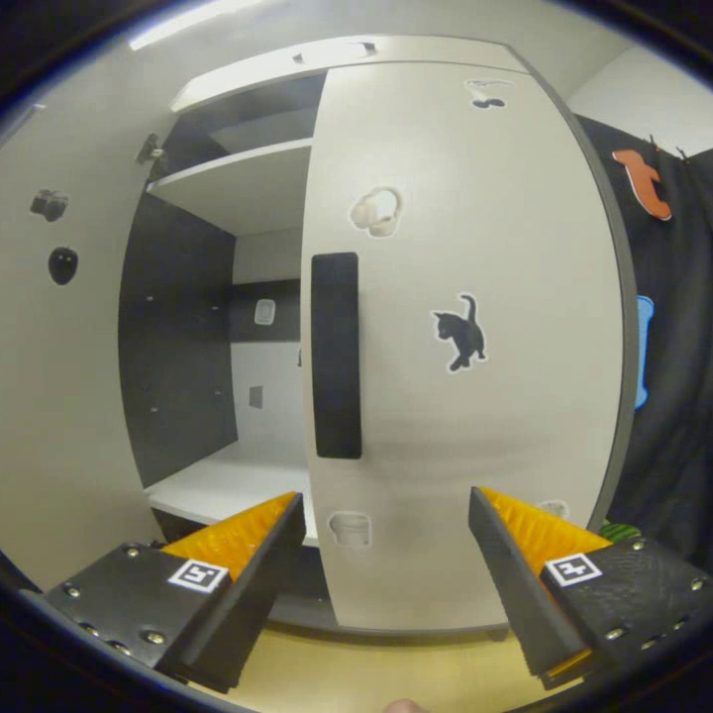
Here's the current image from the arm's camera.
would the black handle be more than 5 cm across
Nope
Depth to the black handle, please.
18.7 cm
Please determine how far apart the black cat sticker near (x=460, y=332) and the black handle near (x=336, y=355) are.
8.7 cm
